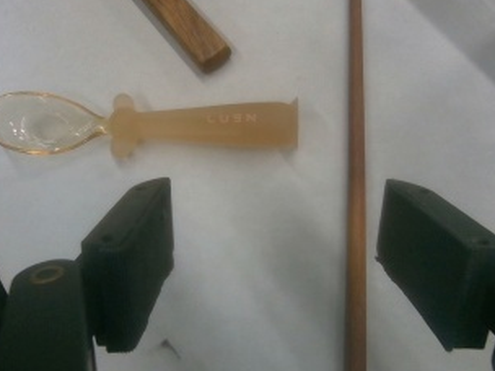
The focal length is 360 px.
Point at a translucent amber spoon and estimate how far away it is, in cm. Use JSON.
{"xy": [39, 124], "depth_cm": 16.1}
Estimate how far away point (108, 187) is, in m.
0.153
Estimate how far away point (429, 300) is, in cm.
7.7
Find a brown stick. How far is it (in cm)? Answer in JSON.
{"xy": [207, 49], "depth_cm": 15.2}
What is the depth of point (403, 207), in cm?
8.6
